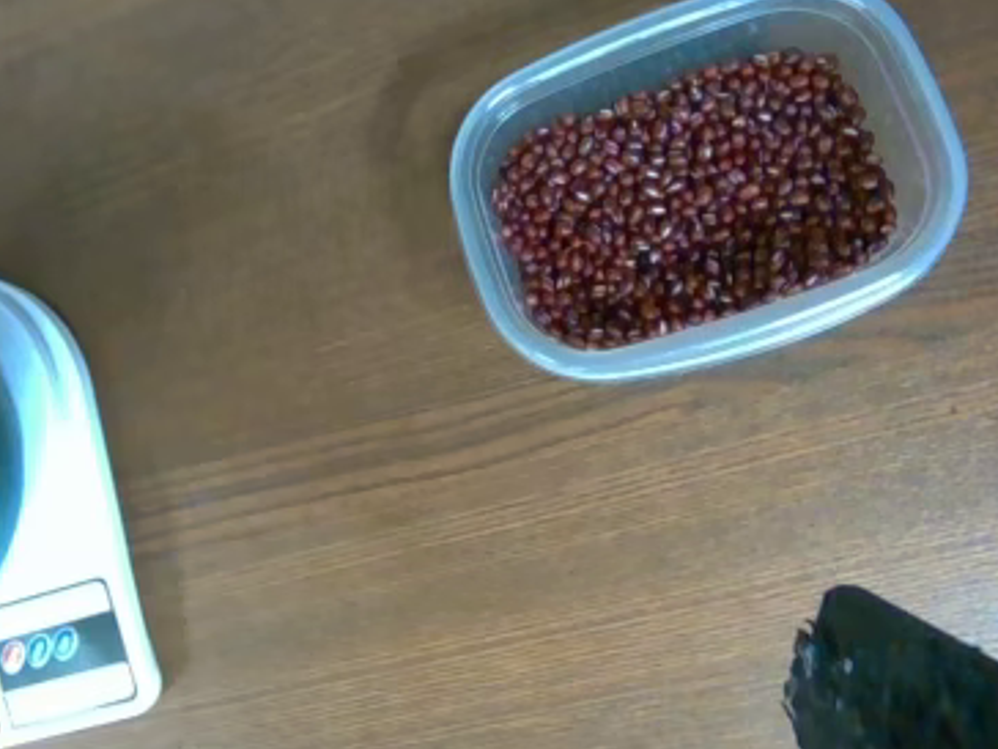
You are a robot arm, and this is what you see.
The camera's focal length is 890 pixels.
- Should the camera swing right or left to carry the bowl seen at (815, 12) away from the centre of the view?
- left
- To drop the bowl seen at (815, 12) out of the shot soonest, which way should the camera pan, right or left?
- left
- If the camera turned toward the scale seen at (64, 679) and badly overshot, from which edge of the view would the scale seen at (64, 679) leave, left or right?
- right
